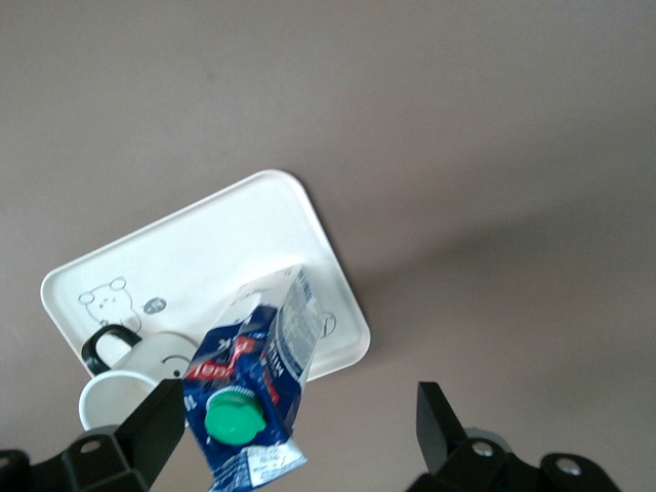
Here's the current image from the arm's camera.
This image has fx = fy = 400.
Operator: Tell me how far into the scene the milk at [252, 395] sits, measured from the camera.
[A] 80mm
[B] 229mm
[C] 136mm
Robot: [B]
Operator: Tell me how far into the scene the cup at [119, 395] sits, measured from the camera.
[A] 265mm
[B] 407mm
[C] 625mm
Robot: [B]
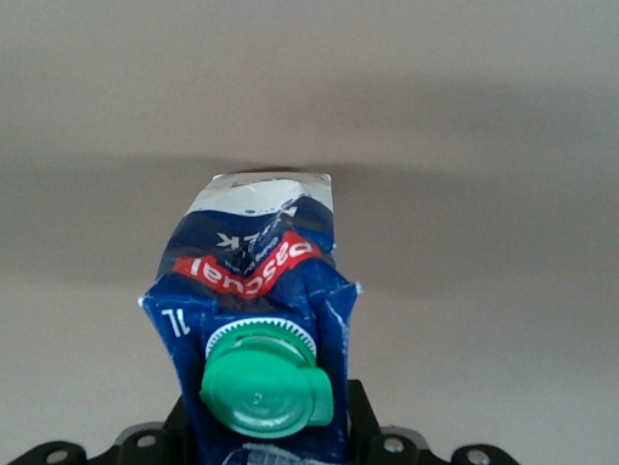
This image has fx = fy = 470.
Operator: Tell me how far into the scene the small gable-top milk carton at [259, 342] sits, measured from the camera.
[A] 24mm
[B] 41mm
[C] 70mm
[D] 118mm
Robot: [D]
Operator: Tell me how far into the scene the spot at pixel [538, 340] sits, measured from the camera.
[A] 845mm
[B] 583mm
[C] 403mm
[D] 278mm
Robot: [C]
